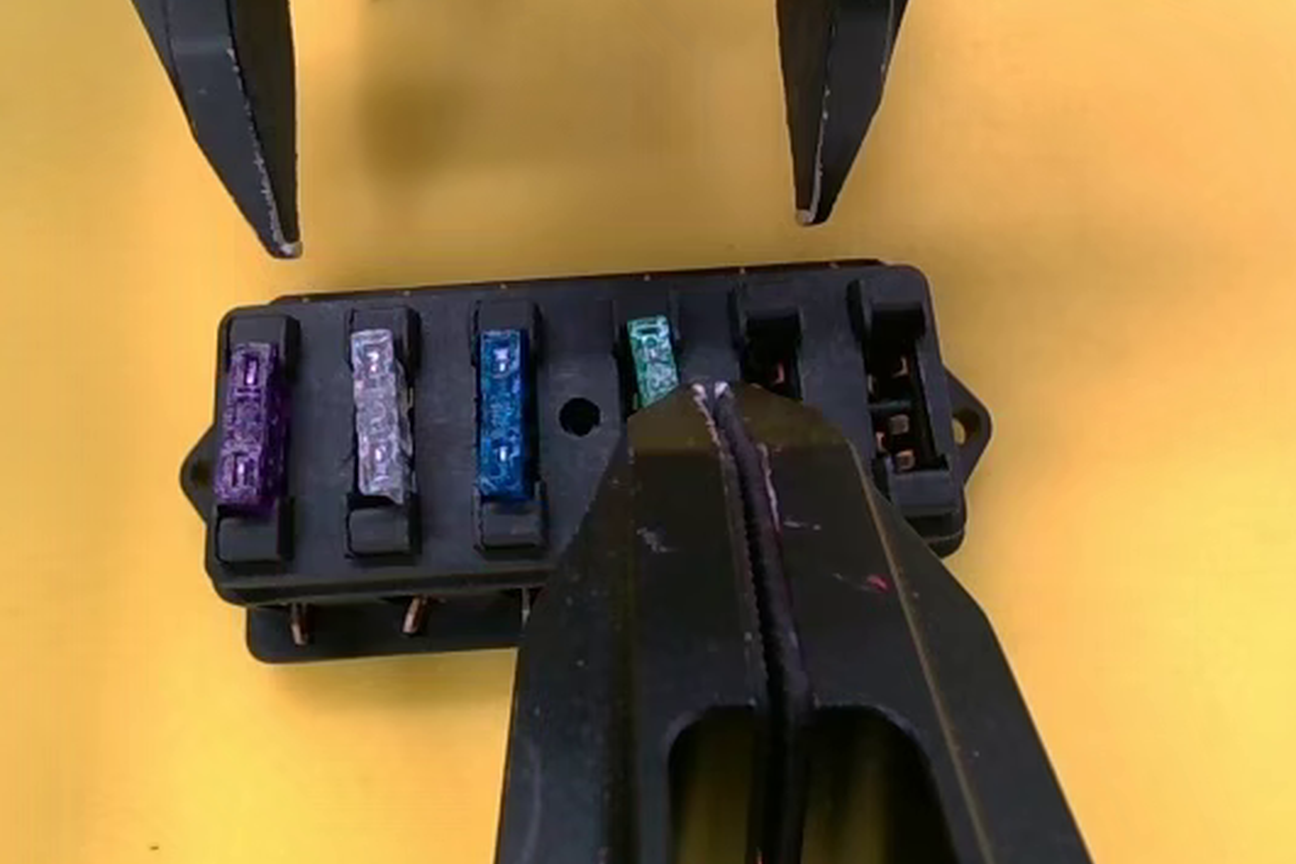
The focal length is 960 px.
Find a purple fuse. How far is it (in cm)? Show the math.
Location: (250, 462)
Edges: (245, 508), (261, 345)
Size in the image = √((261 − 245)² + (508 − 345)²) = 164 px
Physical size ≈ 2.0 cm
Depth = focal length × physical size / size in the image = 960 × 2.0 / 164 = 11.7 cm
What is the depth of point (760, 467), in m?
0.074
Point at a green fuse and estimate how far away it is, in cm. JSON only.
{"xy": [645, 333], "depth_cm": 11.9}
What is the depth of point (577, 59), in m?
0.161
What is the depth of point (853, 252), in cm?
14.5
